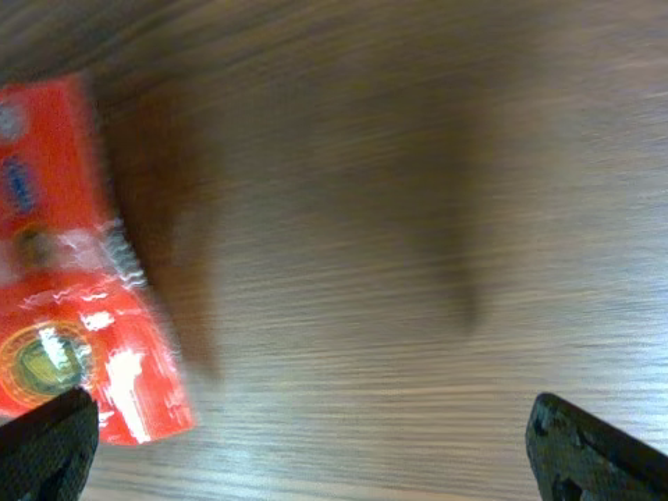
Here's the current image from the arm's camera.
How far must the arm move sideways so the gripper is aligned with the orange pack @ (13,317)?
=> left 8.5 cm
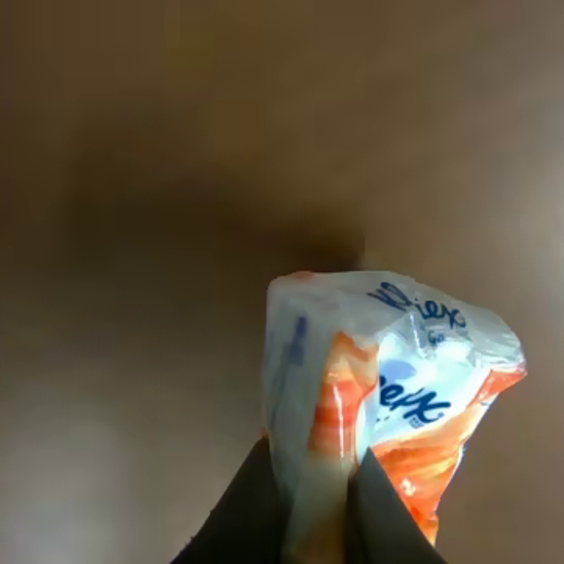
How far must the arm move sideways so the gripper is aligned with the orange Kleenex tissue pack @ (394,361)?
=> right 1.5 cm
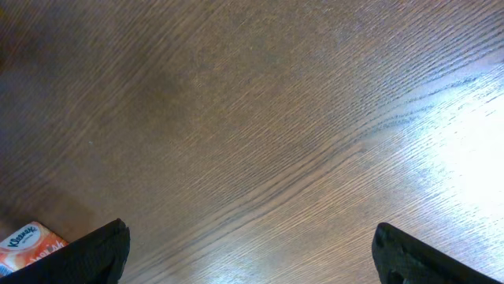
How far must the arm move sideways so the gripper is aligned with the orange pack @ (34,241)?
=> left 23.4 cm
